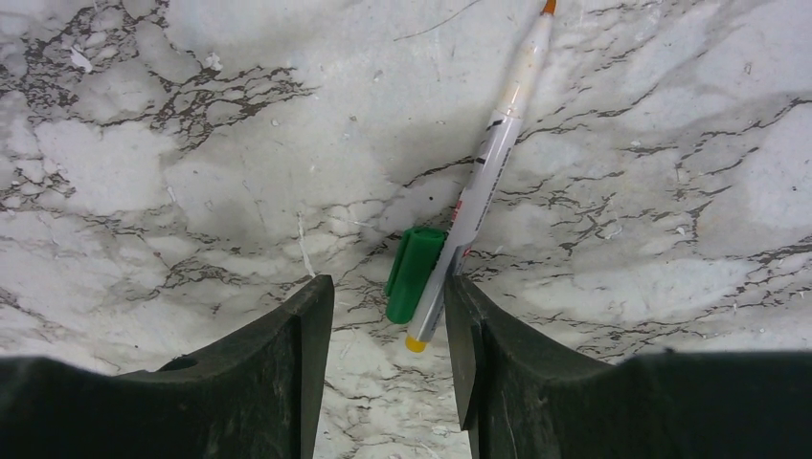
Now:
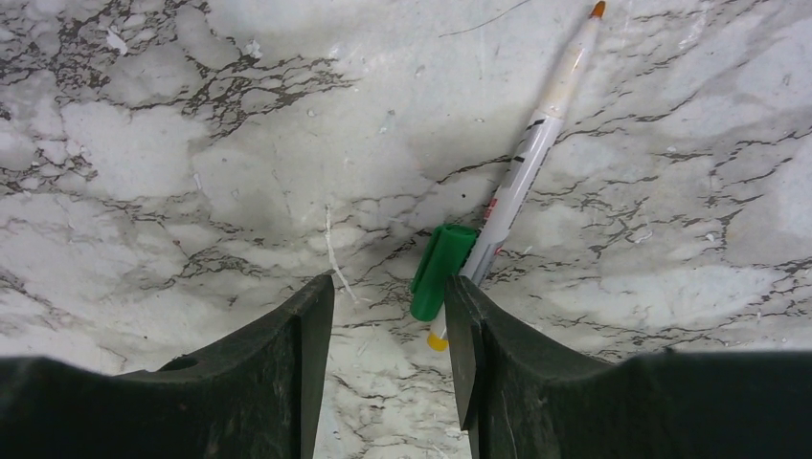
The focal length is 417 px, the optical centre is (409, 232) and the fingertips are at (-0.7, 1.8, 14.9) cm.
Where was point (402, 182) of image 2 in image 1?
[370, 187]
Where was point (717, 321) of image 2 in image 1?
[693, 314]
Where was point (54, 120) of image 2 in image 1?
[29, 140]
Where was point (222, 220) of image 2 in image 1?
[199, 231]
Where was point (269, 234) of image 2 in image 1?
[245, 243]
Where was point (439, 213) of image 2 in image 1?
[409, 216]
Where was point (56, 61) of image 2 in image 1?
[24, 82]
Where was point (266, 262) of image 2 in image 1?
[244, 270]
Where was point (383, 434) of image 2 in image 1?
[372, 433]
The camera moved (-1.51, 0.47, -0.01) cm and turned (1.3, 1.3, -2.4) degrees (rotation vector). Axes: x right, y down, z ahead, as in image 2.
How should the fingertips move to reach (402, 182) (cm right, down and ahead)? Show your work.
Same point in image 1: (370, 187)
Lens distortion: small
Without the rotation = (370, 187) rotated by (-1.3, -1.3, 2.4) degrees = (362, 195)
Parallax in x = 362 - 402 = -40 px
Pixels from centre = 362 - 409 = -47 px
Depth = (focal length * move right - pixels from centre * move ahead) / parallax = (417 * (-1.51) - (-47) * (-0.01)) / (-40) = (-629.67 - 0.47) / (-40) = -630.14 / (-40) = 15.8 cm
Right of the camera = (x - centre x) * depth / focal length = (402 - 409) * 15.8 / 417 = -0.3 cm
Down from the camera = (y - centre y) * depth / focal length = (182 - 232) * 15.8 / 417 = -1.9 cm
From the fingertips = (right, down, depth) - fingertips = (-0.3, -1.9, 15.8) - (-0.7, 1.8, 14.9) = (0.4, -3.7, 0.9) cm
Between the fingers? no
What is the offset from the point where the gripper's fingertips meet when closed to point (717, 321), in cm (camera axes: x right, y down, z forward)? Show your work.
Same point in image 1: (693, 314)
Lens distortion: small
Without the rotation = (693, 314) rotated by (-1.3, -1.3, 2.4) degrees = (677, 334)
Parallax in x = 677 - 717 = -40 px
Pixels from centre = 677 - 409 = 268 px
Depth = (focal length * move right - pixels from centre * move ahead) / parallax = (417 * (-1.51) - 268 * (-0.01)) / (-40) = (-629.67 - (-2.68)) / (-40) = -626.99 / (-40) = 15.7 cm
Right of the camera ~ 11.8 cm
Down from the camera ~ 3.4 cm
From the fingertips = (right, down, depth) - fingertips = (11.8, 3.4, 15.7) - (-0.7, 1.8, 14.9) = (12.5, 1.6, 0.8) cm
Between the fingers? no
